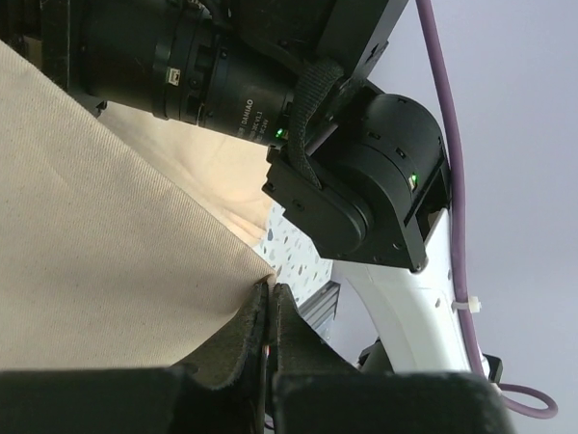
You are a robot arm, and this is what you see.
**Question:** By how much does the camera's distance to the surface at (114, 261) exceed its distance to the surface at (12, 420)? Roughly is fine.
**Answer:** 12 cm

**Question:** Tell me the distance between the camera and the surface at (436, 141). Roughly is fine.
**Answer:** 20 cm

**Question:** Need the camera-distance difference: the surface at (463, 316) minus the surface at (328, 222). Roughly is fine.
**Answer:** 7 cm

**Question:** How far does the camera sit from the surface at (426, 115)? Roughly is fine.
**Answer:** 19 cm

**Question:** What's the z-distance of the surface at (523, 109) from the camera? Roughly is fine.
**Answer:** 55 cm

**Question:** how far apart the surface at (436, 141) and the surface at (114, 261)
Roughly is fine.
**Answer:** 16 cm

